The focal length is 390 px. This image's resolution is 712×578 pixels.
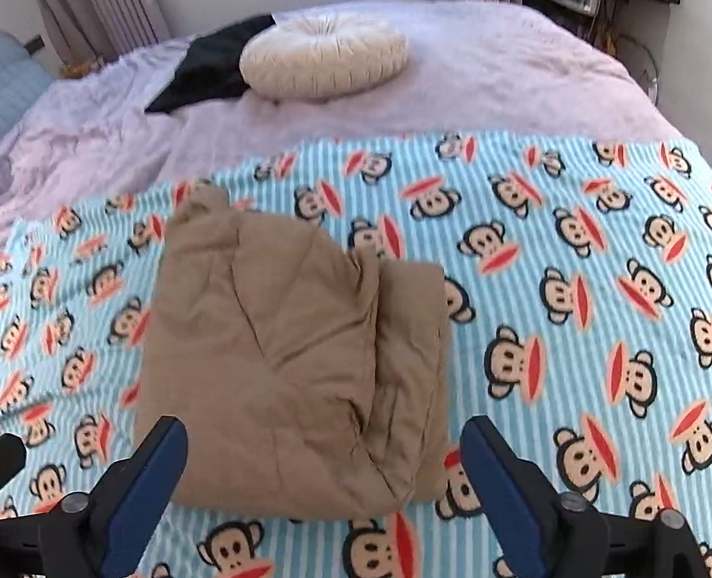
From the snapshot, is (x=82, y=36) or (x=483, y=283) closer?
(x=483, y=283)

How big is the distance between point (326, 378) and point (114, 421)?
310 mm

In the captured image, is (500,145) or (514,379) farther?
(500,145)

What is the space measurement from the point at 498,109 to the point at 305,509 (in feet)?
2.33

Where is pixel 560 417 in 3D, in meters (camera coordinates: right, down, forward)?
(0.211, 0.125, 0.344)

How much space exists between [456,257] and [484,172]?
0.17 metres

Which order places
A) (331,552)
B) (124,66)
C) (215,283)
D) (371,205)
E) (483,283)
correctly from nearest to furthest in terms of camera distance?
(331,552) < (215,283) < (483,283) < (371,205) < (124,66)

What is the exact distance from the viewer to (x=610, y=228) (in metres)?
0.46

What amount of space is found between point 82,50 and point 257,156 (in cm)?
192.0

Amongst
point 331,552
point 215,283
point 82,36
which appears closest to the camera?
point 331,552

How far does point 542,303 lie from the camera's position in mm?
426

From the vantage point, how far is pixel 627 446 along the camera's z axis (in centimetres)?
31.1

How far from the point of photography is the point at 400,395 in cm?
30.3

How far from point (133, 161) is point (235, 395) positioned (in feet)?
2.29

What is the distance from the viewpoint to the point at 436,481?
30.3 cm

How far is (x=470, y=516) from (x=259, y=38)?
3.146 feet

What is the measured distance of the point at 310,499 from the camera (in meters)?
0.24

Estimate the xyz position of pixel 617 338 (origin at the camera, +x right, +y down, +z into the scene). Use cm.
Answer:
(30.8, 5.1, 38.4)

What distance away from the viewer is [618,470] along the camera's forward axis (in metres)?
0.30

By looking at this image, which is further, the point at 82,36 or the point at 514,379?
the point at 82,36

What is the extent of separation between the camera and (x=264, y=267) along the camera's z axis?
0.35 m

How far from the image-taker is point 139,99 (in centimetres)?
95.8

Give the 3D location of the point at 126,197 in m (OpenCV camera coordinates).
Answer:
(-0.409, -0.173, 0.608)
